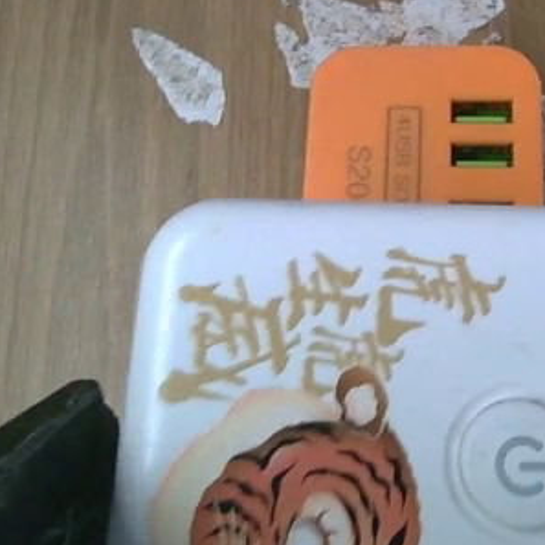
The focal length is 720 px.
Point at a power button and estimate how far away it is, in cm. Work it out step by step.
Position in the image: (523, 457)
Edges: (521, 399), (521, 531)
Apparent size = 531 − 399 = 132 px
Physical size ≈ 1.3 cm
Distance from the camera = focal length × physical size / apparent size = 720 × 1.3 / 132 = 7.1 cm
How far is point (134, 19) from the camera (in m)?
0.197
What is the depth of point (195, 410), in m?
0.076
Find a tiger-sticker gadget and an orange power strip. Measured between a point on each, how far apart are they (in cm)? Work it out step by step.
Tiger-sticker gadget: pixel (287, 509), depth ≈ 7.3 cm
Orange power strip: pixel (413, 123), depth ≈ 14.9 cm
Difference across the image ≈ 4.7 cm
Depth difference = 14.9 − 7.3 = 7.6 cm
Straight-line distance = √(difference across the image² + depth difference²) = √(4.7² + 7.6²) = 8.9 cm
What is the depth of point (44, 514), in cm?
8.3
